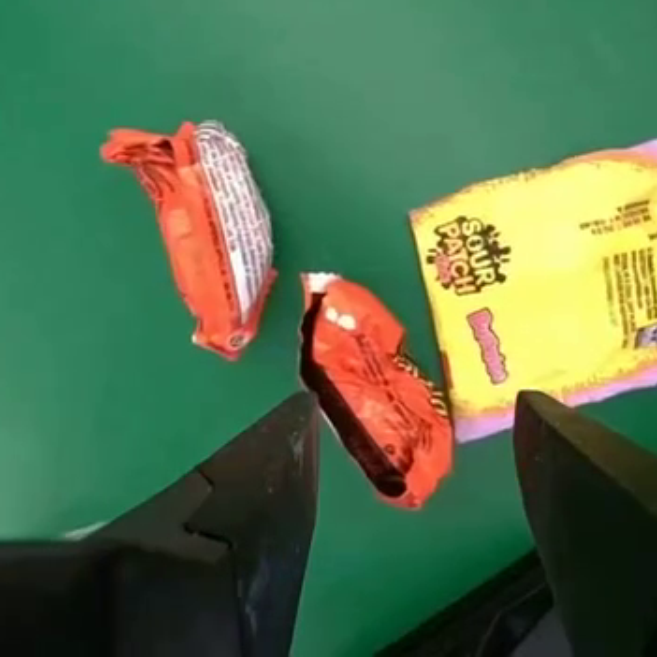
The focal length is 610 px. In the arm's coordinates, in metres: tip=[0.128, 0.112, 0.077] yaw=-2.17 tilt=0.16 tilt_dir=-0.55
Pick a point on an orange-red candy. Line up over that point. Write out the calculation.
Orange-red candy: at (204, 206)
Spot straight below the gripper: (401, 333)
Error right in the image ≈ -0.053 m
Error up in the image ≈ 0.037 m
Image right, in the arm's axes = (cos(yaw), sin(yaw)) = (cos(-2.17), sin(-2.17)) = (-0.564, -0.826)
Image up, in the arm's axes = (-sin(yaw), cos(yaw)) = (0.826, -0.564)
Move = error right · image right + error up · image up = -0.053 · (-0.564, -0.826) + 0.037 · (0.826, -0.564) = (0.060, 0.023) m
Goal = tip + move = (0.128, 0.112) + (0.060, 0.023) = (0.188, 0.135) m
Length of the move = √(0.060² + 0.023²) = 0.064 m
Lined up already (within 0.02 m)? 0.064 ≥ 0.02, so no
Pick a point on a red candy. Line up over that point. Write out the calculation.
Red candy: at (373, 412)
Spot straight below the gripper: (401, 333)
Error right in the image ≈ -0.008 m
Error up in the image ≈ -0.021 m
Image right, in the arm's axes = (cos(yaw), sin(yaw)) = (cos(-2.17), sin(-2.17)) = (-0.564, -0.826)
Image up, in the arm's axes = (-sin(yaw), cos(yaw)) = (0.826, -0.564)
Move = error right · image right + error up · image up = -0.008 · (-0.564, -0.826) + (-0.021) · (0.826, -0.564) = (-0.013, 0.018) m
Goal = tip + move = (0.128, 0.112) + (-0.013, 0.018) = (0.115, 0.130) m
Length of the move = √((-0.013)² + 0.018²) = 0.022 m
Lined up already (within 0.02 m)? 0.022 ≥ 0.02, so no
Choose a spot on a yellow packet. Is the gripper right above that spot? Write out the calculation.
Yellow packet: at (554, 291)
Spot straight below the gripper: (401, 333)
Error right in the image ≈ 0.047 m
Error up in the image ≈ 0.011 m
Image right, in the arm's axes = (cos(yaw), sin(yaw)) = (cos(-2.17), sin(-2.17)) = (-0.564, -0.826)
Image up, in the arm's axes = (-sin(yaw), cos(yaw)) = (0.826, -0.564)
Move = error right · image right + error up · image up = 0.047 · (-0.564, -0.826) + 0.011 · (0.826, -0.564) = (-0.017, -0.045) m
Goal = tip + move = (0.128, 0.112) + (-0.017, -0.045) = (0.111, 0.067) m
Length of the move = √((-0.017)² + (-0.045)²) = 0.048 m
Lined up (within 0.02 m)? 0.048 ≥ 0.02, so no
